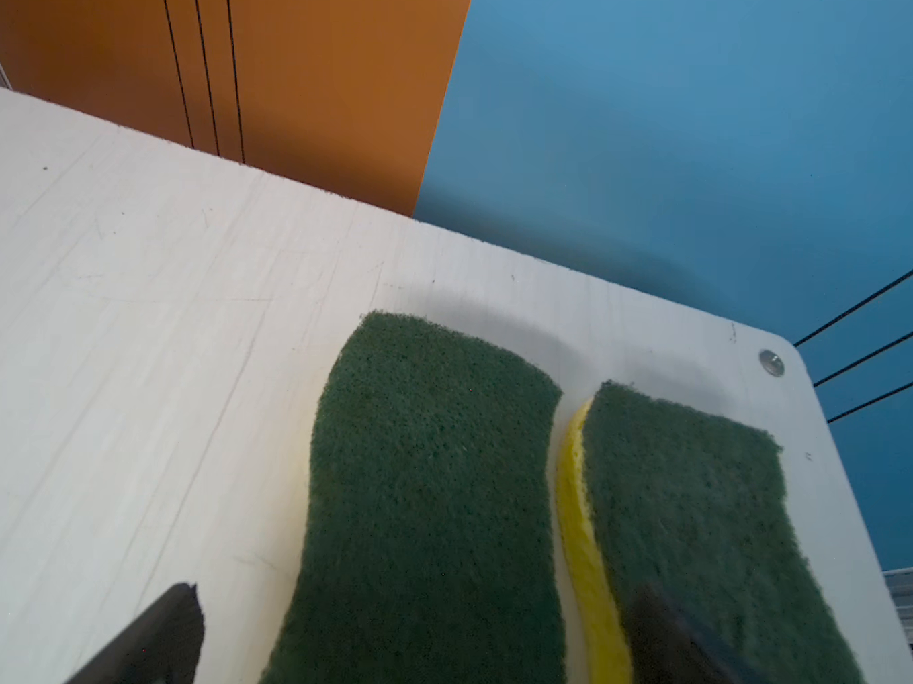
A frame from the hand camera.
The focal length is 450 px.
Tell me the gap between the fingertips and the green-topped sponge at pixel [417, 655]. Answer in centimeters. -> 1.1 cm
